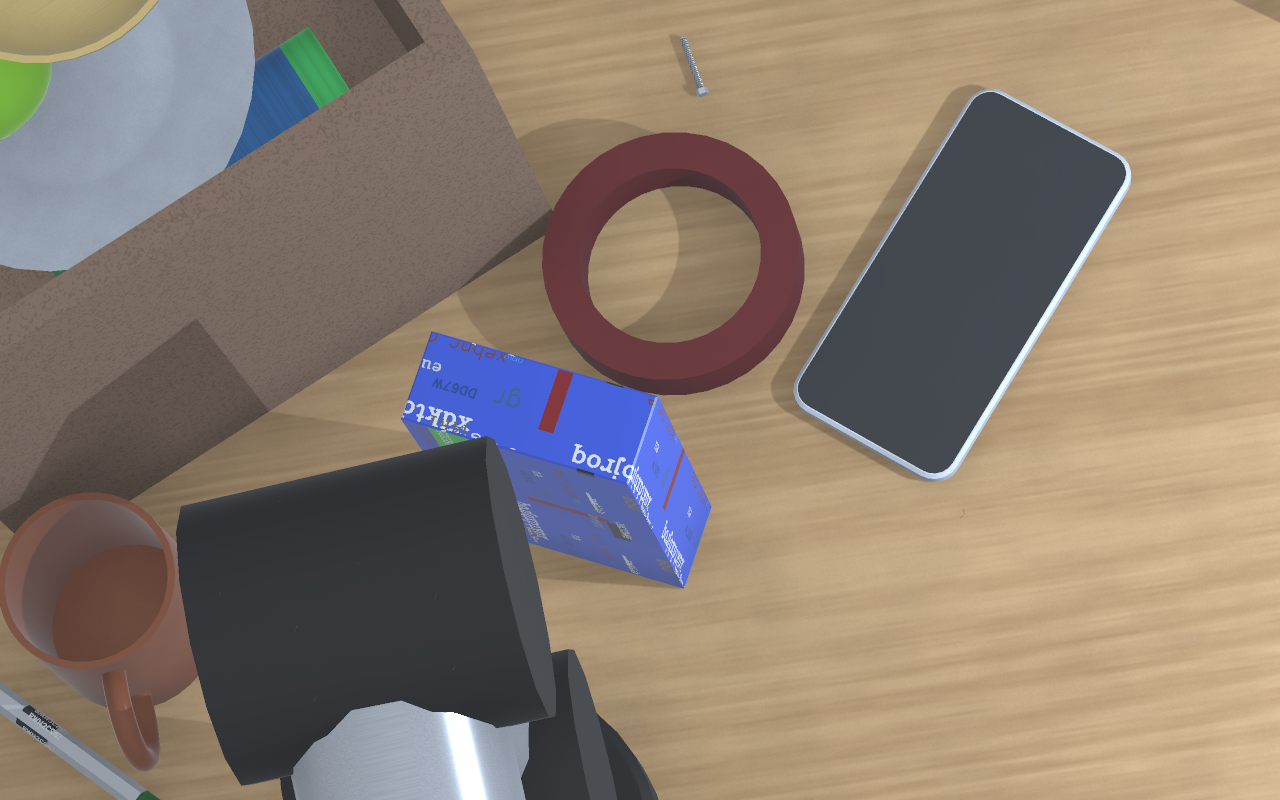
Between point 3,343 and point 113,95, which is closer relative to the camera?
point 3,343

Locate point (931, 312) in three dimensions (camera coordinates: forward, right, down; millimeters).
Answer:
(1976, 121, -36)

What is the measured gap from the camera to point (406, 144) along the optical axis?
6.065 ft

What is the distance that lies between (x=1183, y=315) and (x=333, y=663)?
459 millimetres

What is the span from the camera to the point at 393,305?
6.522ft

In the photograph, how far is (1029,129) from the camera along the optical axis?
199.2cm

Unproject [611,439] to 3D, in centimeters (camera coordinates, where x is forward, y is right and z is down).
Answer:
(180.8, -1.1, 1.5)

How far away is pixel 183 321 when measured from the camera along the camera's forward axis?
187.5 cm

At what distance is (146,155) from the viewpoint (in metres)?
1.962

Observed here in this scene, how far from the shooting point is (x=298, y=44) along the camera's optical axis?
2.006 meters

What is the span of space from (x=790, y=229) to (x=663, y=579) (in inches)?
6.09

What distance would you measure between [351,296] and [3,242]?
0.478ft

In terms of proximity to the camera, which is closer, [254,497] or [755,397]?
[254,497]

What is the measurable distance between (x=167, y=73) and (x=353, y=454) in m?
0.178

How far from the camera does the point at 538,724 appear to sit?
5.897 feet

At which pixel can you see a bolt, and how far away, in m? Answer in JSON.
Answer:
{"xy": [694, 69], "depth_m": 2.024}

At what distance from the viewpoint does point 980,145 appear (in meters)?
1.993

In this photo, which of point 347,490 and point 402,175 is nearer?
point 347,490
